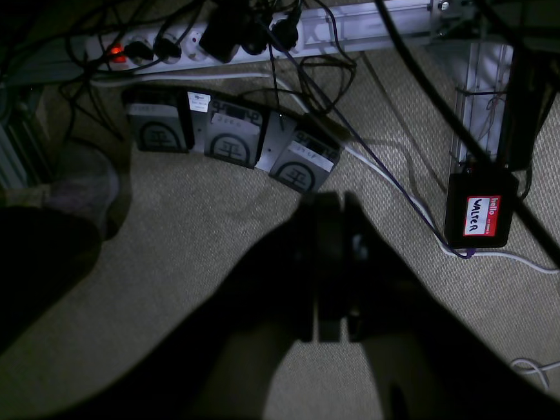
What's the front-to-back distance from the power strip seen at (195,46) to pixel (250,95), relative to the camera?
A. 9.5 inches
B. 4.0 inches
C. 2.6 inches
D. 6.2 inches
B. 4.0 inches
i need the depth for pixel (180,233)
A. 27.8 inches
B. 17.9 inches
A. 27.8 inches
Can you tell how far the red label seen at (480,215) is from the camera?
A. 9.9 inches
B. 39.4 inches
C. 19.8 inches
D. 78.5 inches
C. 19.8 inches
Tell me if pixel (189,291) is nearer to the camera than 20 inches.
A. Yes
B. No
B. No
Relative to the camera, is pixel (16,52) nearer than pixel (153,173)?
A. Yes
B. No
A. Yes
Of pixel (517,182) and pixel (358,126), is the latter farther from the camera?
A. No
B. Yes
B. Yes
